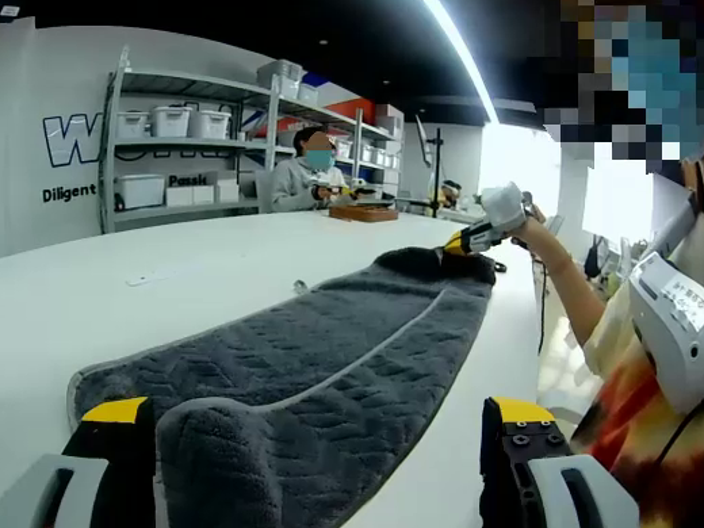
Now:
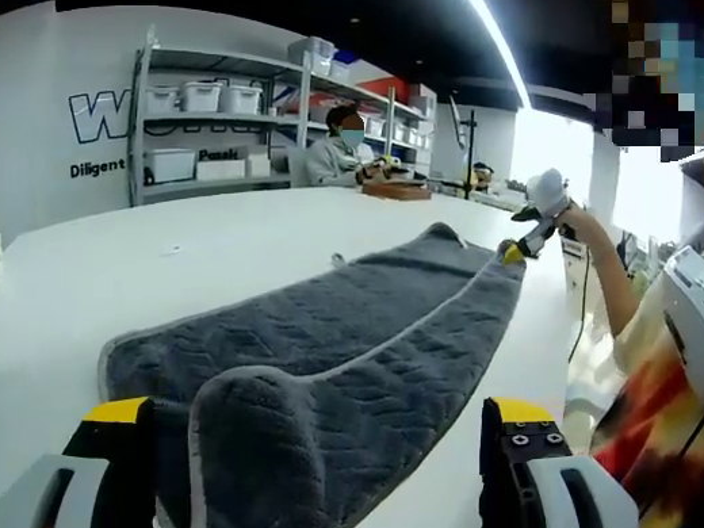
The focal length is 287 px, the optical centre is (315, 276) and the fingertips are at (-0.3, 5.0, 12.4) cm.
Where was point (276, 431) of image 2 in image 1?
[230, 460]
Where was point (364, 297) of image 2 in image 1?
[326, 324]
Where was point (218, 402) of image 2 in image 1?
[176, 434]
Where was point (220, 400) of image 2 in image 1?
[177, 431]
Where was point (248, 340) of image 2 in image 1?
[209, 371]
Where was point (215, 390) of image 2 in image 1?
[172, 422]
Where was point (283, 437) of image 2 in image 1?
[237, 466]
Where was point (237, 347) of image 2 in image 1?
[199, 378]
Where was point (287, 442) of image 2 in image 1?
[241, 470]
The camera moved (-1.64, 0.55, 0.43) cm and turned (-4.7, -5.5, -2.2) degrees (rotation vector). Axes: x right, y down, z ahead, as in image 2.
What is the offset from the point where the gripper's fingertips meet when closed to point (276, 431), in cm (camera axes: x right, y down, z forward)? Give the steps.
Match in image 1: (230, 460)
Lens distortion: too large to triangulate
Estimated depth ≈ 14.1 cm
Right of the camera ≈ -2.1 cm
Down from the camera ≈ 8.6 cm
From the fingertips = (right, down, depth) - fingertips = (-2.1, 8.6, 14.1) - (-0.3, 5.0, 12.4) = (-1.8, 3.6, 1.7) cm
Between the fingers? no
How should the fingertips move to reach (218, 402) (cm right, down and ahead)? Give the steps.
Match in image 1: (176, 434)
Lens distortion: too large to triangulate
Estimated depth ≈ 14.8 cm
Right of the camera ≈ -5.6 cm
Down from the camera ≈ 7.3 cm
From the fingertips = (right, down, depth) - fingertips = (-5.6, 7.3, 14.8) - (-0.3, 5.0, 12.4) = (-5.3, 2.3, 2.4) cm
Between the fingers? no
